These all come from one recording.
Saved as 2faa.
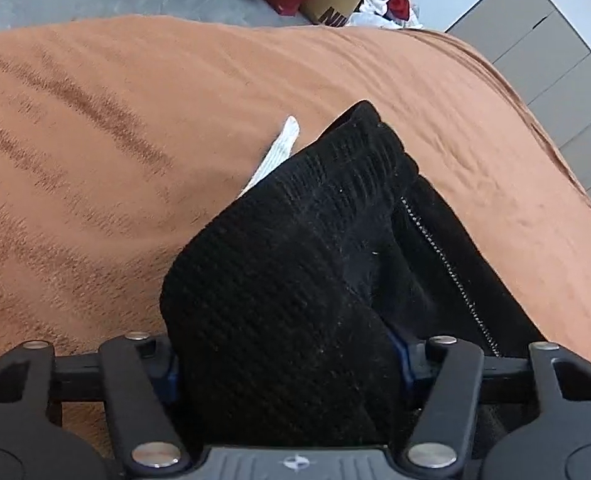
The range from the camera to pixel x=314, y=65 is 13.6 inches.
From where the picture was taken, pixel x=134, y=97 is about 8.2 inches away.
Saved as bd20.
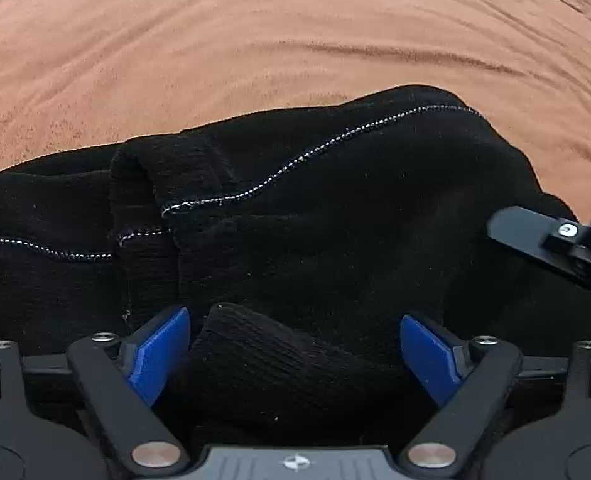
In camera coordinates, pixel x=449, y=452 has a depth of 2.6 inches.
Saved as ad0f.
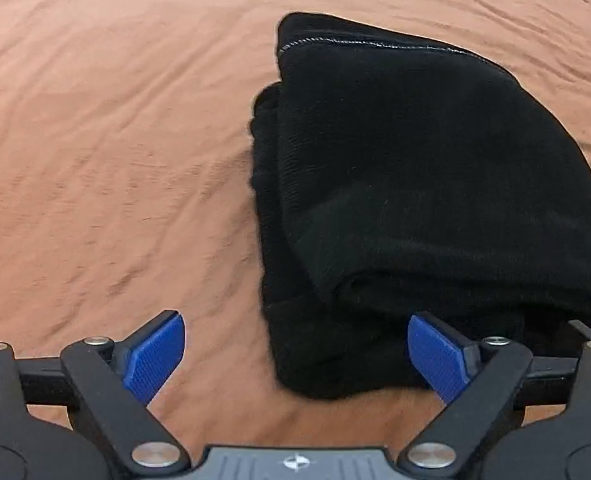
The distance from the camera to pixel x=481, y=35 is 22.7 inches.
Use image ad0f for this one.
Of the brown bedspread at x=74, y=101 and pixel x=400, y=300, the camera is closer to pixel x=400, y=300.
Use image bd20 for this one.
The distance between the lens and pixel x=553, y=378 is 3.4 inches.
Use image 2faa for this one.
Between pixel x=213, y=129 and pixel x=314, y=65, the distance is 5.9 inches.
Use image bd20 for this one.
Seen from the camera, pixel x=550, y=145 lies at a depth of 13.7 inches.
